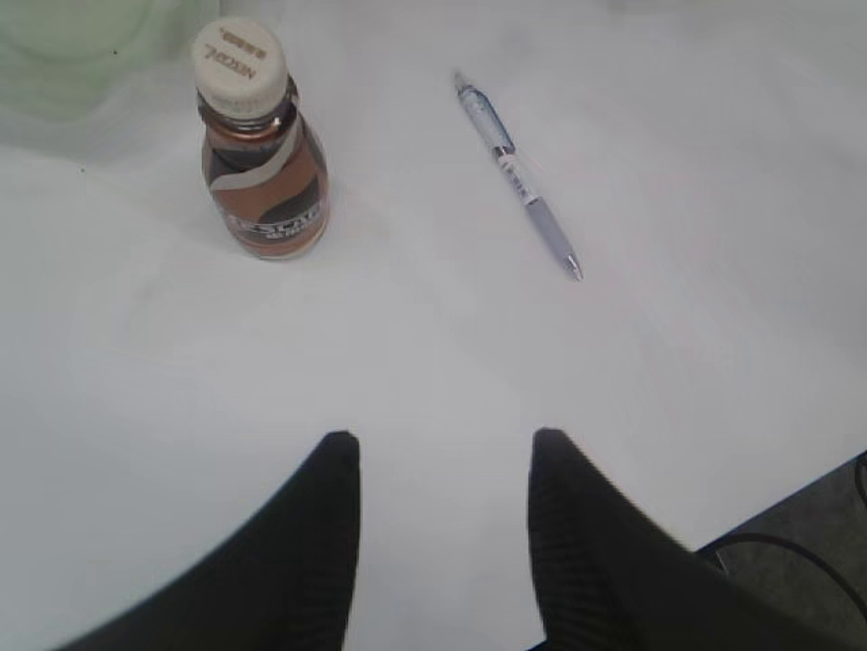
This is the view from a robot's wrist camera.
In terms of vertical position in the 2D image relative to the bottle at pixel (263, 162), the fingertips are further down.
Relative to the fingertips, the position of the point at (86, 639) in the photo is lower.
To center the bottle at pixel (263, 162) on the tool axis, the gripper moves 8 centimetres left and 3 centimetres up.
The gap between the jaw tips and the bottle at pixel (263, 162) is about 20 centimetres.
